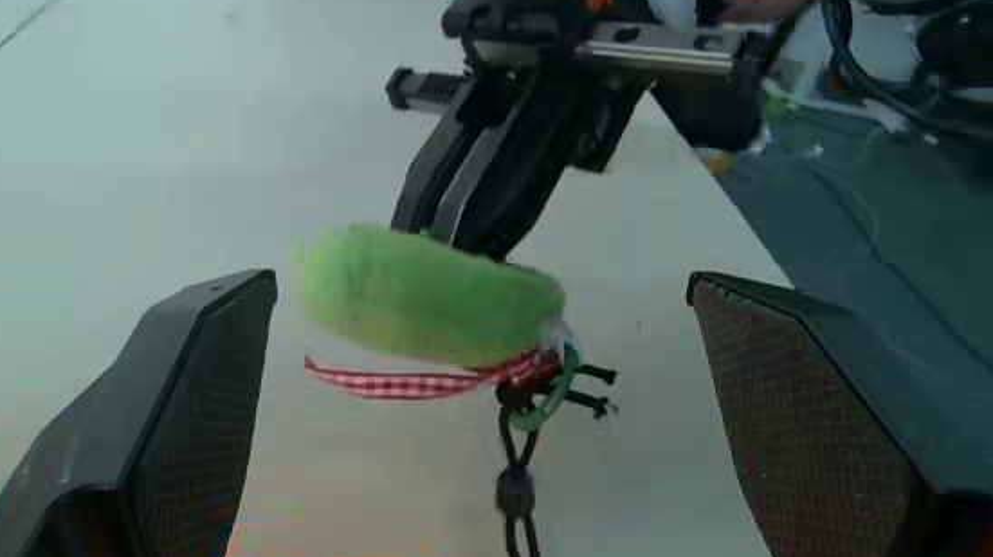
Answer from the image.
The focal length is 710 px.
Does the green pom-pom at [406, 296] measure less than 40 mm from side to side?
Yep.

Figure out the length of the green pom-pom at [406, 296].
51 mm.

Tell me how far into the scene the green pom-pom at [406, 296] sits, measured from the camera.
139 mm.

